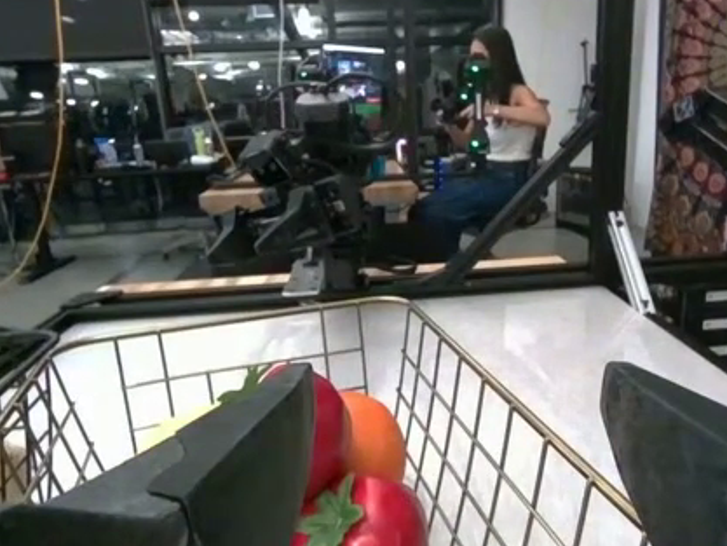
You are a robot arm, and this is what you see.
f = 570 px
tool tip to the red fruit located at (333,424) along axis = 14.9 cm
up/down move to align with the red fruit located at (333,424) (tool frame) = 10.5 cm down
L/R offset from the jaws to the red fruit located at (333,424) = 4.8 cm to the left
